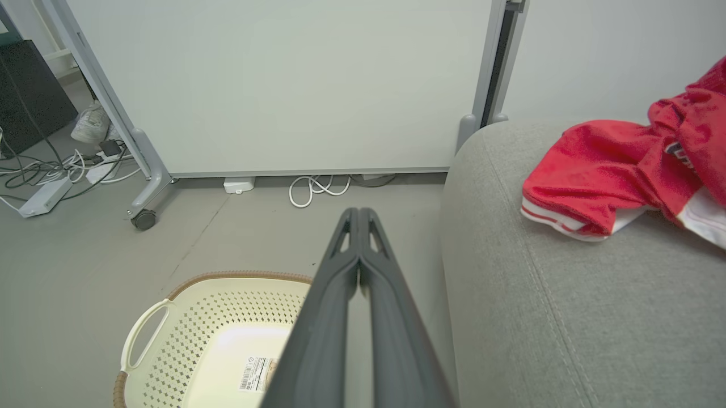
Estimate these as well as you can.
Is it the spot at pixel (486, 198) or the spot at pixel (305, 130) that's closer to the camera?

the spot at pixel (486, 198)

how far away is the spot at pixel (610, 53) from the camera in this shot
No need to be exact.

roughly 59 centimetres

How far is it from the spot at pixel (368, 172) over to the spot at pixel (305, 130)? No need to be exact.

roughly 22 centimetres

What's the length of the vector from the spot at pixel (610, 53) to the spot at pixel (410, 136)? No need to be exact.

roughly 48 centimetres

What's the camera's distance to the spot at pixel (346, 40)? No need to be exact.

roughly 62 centimetres

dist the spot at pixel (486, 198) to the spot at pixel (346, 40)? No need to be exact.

roughly 49 centimetres

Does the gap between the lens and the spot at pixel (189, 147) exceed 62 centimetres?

yes

